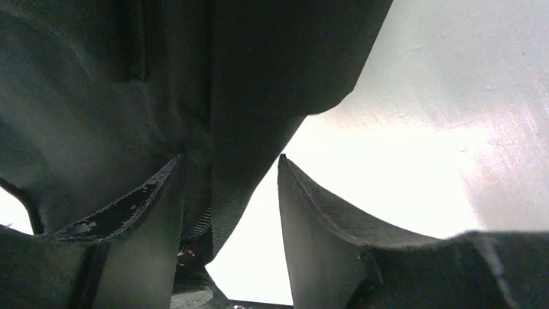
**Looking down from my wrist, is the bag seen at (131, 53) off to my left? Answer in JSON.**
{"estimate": true}

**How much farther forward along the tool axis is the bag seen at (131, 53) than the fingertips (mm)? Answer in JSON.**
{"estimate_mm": 50}

